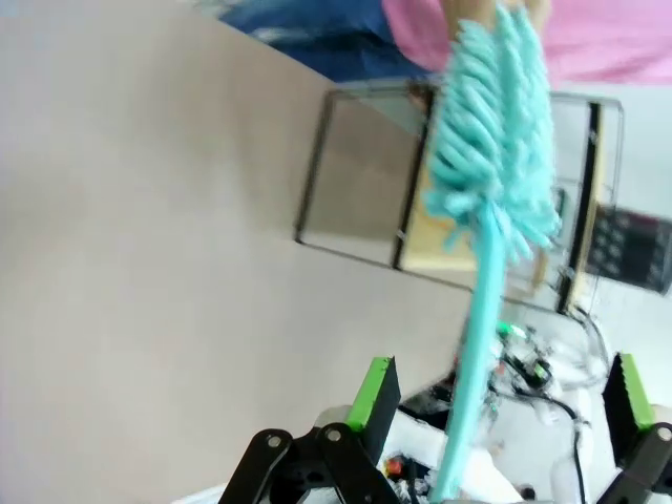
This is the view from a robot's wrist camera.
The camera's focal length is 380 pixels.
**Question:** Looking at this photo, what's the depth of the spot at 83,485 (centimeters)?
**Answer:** 30 centimeters.

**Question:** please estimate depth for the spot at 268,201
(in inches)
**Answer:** 21 inches.

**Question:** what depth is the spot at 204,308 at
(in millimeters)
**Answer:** 468 millimeters.

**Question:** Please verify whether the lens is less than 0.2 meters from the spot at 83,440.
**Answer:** No.

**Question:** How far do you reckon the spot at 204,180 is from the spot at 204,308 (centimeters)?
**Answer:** 16 centimeters.

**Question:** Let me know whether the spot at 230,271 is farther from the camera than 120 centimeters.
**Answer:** No.

